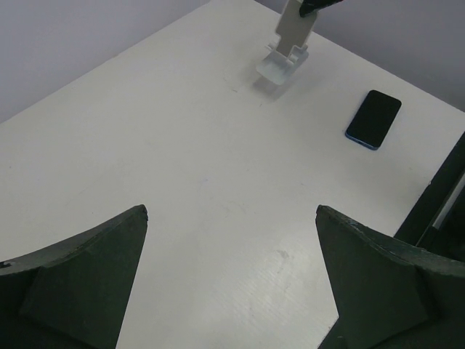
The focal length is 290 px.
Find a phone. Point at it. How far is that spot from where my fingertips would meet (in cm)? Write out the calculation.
Where the fingertips would meet: at (231, 212), depth ≈ 14.9 cm
Phone: at (370, 125), depth ≈ 56.5 cm
Ahead = object depth − fingertip depth = 56.5 − 14.9 = 41.6 cm
Right of the fingertips ≈ 27.4 cm
Down from the fingertips ≈ -12.4 cm
Distance = √(ahead² + right² + down²) = √(41.6² + 27.4² + (-12.4)²) = 51.3 cm
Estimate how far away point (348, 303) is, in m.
0.108
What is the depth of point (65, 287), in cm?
7.9
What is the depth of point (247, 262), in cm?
44.3
